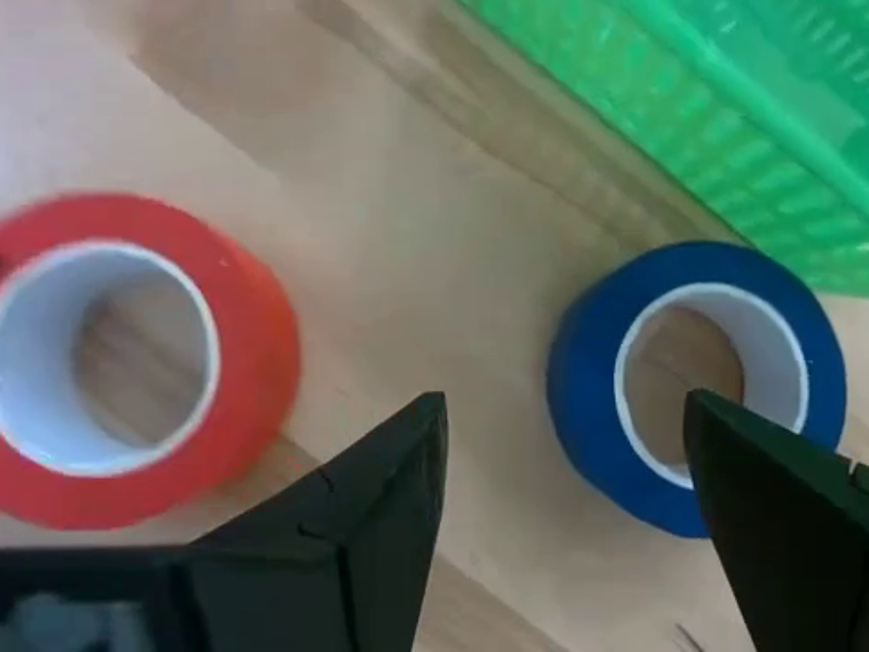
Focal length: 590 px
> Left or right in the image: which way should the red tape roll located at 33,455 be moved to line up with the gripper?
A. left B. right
B.
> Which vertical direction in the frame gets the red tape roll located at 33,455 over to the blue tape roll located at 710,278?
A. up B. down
A.
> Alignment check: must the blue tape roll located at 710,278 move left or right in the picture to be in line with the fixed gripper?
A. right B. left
B.
